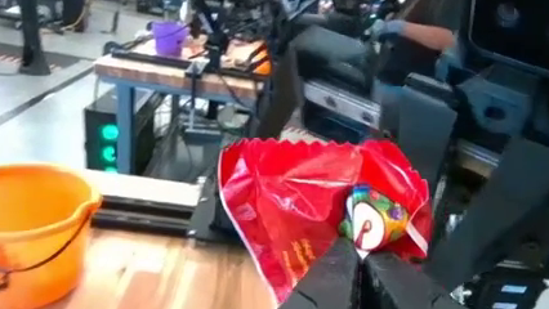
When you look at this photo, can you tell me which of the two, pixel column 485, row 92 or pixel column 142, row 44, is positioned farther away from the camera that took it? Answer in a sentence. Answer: Pixel column 142, row 44 lies farther out.
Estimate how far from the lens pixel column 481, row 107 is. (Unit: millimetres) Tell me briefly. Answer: 157 mm.
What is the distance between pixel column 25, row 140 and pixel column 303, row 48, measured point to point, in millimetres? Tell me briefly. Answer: Around 3119 mm.
